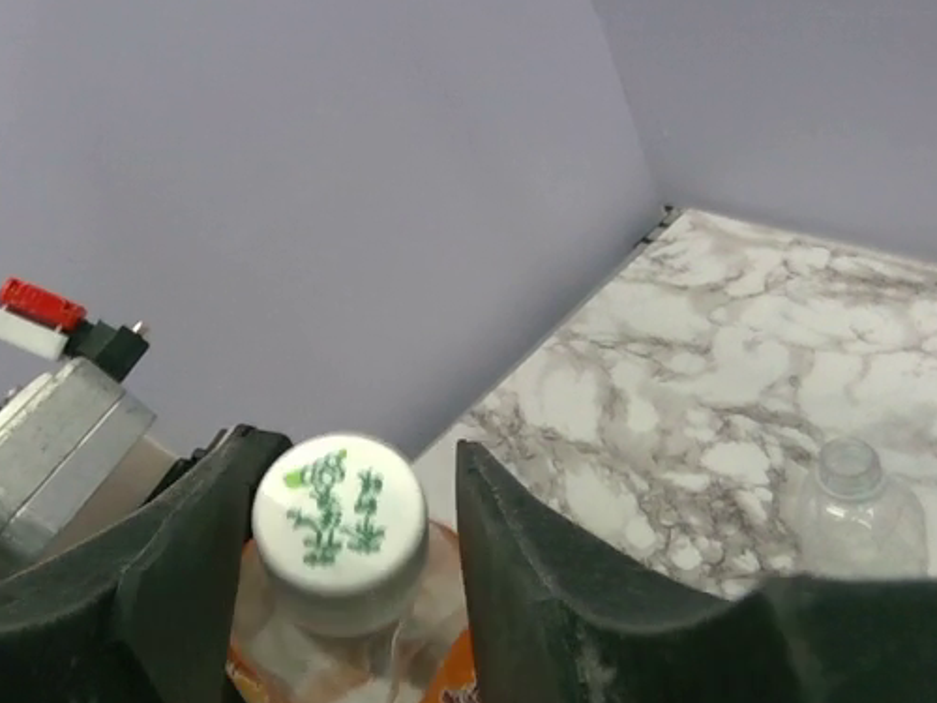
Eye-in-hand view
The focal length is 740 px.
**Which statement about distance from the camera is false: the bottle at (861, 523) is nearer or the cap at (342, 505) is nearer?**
The bottle is nearer

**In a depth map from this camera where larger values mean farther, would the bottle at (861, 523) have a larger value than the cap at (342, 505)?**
Yes

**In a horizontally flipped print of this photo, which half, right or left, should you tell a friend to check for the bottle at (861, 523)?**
Left

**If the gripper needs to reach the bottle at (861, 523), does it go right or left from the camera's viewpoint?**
Right

